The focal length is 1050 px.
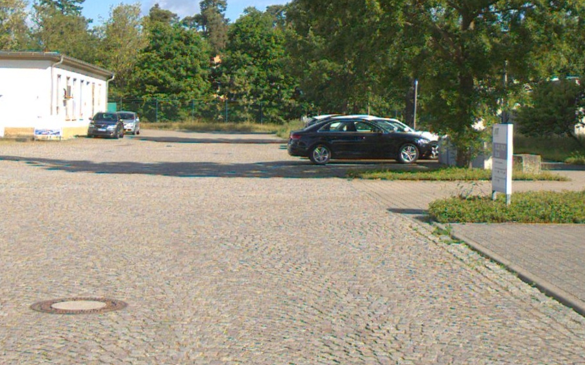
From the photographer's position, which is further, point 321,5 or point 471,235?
point 321,5

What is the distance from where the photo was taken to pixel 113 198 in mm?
19482

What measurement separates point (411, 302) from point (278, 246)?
3811 millimetres

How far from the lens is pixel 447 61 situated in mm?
26776

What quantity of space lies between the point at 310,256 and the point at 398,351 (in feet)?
15.5

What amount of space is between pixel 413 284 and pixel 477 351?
2.59 meters

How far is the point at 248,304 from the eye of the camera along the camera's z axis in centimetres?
887

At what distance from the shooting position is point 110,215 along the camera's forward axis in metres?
16.3

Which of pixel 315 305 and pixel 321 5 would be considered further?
pixel 321 5

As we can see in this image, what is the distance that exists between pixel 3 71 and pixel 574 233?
142ft

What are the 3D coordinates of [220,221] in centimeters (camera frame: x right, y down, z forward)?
(-105, 54, 1538)

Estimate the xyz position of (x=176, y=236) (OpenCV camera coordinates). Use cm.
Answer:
(-149, 66, 1350)

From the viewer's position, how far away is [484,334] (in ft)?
25.3

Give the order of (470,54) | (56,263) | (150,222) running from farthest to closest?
(470,54) > (150,222) > (56,263)

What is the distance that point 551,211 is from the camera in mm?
15510

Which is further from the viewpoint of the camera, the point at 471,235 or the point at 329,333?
the point at 471,235

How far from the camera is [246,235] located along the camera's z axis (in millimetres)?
13709

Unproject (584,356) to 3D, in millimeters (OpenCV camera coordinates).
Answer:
(1889, 1077, 6967)

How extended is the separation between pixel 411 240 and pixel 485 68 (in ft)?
42.1

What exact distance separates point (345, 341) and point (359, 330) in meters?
0.45

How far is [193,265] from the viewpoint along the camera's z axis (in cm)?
1101

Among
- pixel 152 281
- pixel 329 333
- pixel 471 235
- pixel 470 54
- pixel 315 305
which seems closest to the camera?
pixel 329 333

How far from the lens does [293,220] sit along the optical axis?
1566cm
